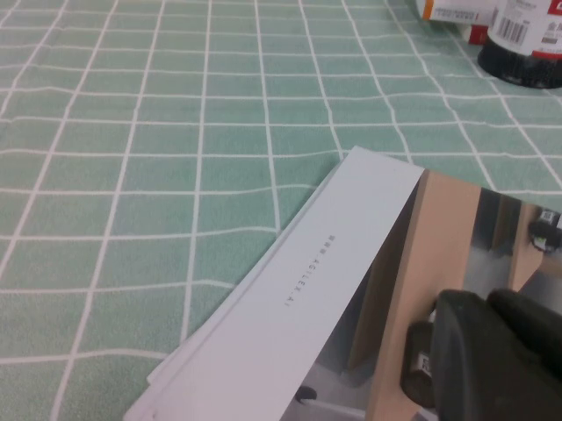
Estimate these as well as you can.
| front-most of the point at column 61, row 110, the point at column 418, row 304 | the point at column 418, row 304 |
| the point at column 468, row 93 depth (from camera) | 45.2 centimetres |
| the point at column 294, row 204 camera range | 32.9 centimetres |
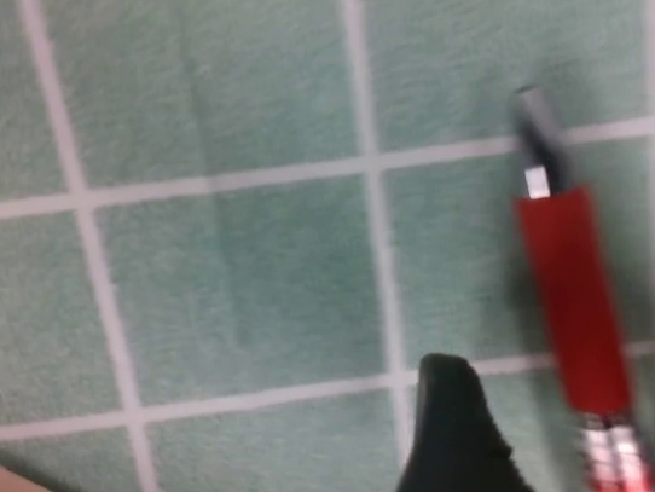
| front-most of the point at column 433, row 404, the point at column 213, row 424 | the point at column 433, row 404 |
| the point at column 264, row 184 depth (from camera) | 11.6 centimetres |
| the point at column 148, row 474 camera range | 12.7 centimetres |
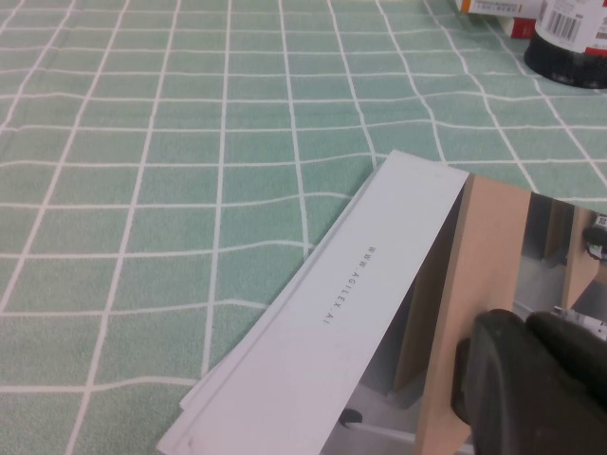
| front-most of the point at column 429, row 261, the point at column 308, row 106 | the point at column 429, row 261 |
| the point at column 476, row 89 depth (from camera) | 45.1 centimetres |
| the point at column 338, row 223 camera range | 31.4 centimetres |
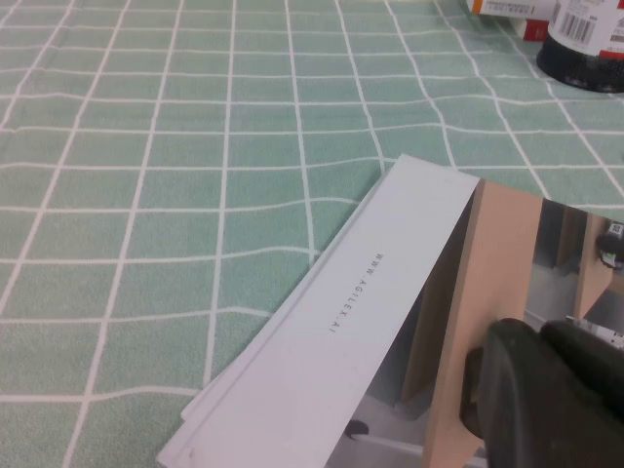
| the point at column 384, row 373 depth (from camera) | 25.0 centimetres |
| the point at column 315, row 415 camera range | 23.3 centimetres |
